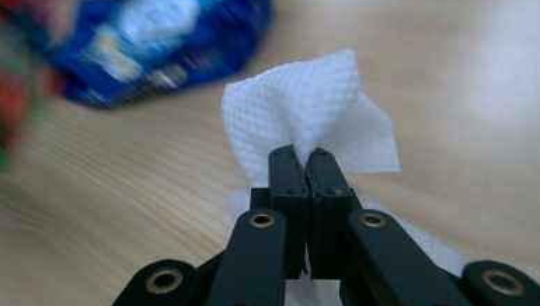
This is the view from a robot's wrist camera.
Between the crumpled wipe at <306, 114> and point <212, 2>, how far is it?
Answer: 145 mm
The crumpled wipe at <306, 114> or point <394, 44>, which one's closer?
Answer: the crumpled wipe at <306, 114>
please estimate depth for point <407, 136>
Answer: 179 mm
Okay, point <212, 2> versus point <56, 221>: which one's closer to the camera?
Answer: point <56, 221>
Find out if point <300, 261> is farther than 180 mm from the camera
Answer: no
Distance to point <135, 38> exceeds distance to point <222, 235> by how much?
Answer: 99 mm
